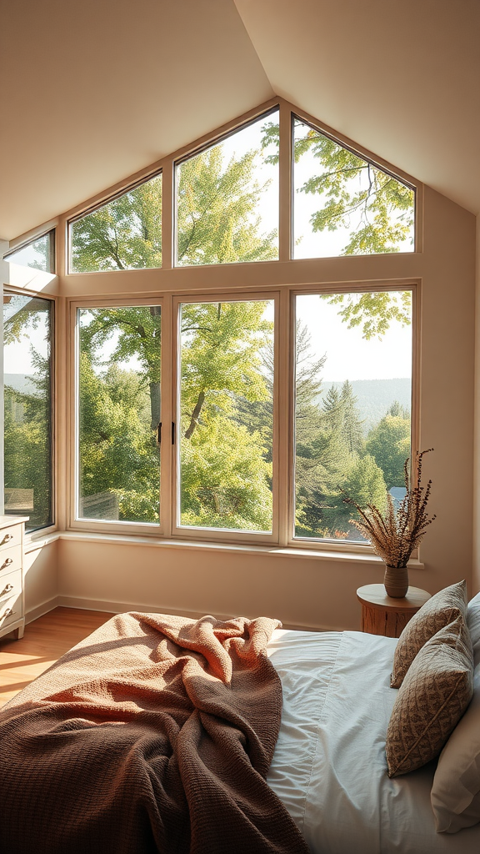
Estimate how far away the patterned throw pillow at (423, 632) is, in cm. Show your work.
Edges: (464, 580), (392, 686)
Real span ≈ 43.1 cm
Span in pixels = sqrt((464 - 392)^2 + (686 - 580)^2) = 128 px
Focal length ≈ 600 px
Distance = focal length * real span / span in pixels = 600 * 43.1 / 128 = 202.0 cm
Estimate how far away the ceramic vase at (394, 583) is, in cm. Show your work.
Edges: (395, 567), (395, 598)
Real span ≈ 16.1 cm
Span in pixels = 598 - 567 = 31 px
Distance = focal length * real span / span in pixels = 600 * 16.1 / 31 = 311.6 cm
